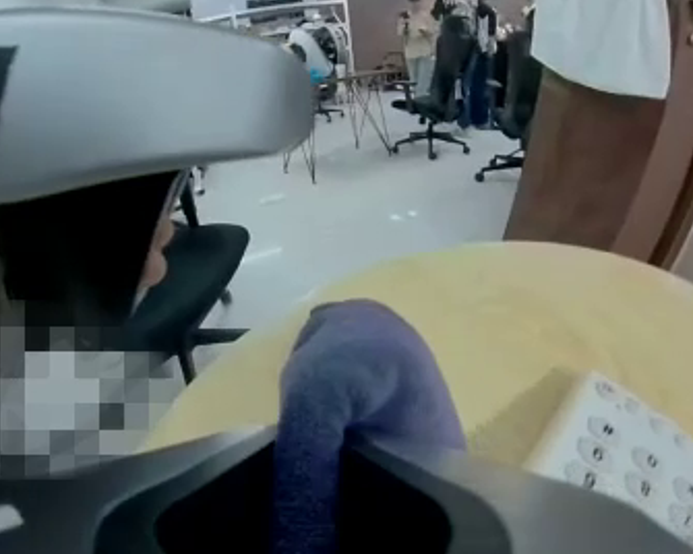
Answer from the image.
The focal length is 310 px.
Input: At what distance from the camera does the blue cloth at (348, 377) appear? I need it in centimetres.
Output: Depth: 9.7 cm.
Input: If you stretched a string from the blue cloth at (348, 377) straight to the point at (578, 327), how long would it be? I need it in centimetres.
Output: My estimate is 22.3 cm.
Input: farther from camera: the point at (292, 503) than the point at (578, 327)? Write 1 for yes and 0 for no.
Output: 0
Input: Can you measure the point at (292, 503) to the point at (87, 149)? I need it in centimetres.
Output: That's roughly 10.0 cm.
